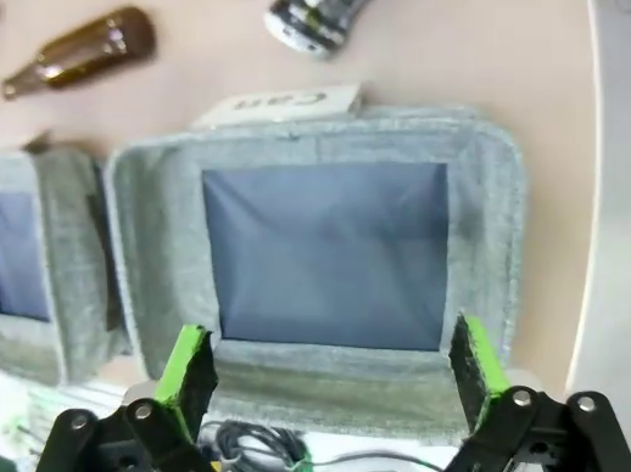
depth from camera for the point at (475, 360)
In cm, please.
around 11.6 centimeters
Give the depth of the point at (558, 425) relative to the camera. In cm, please.
around 8.9 centimeters
What is the depth value of the point at (71, 232) in cm?
around 34.4 centimeters
From the camera, how far is the point at (543, 201) in cm?
around 31.5 centimeters
please estimate depth for the point at (77, 330)
In cm, please.
around 34.6 centimeters
Can you tell how far the point at (3, 49) is from the camera in cm?
around 40.3 centimeters
Give me the depth of the point at (465, 331). In cm, please.
around 13.1 centimeters
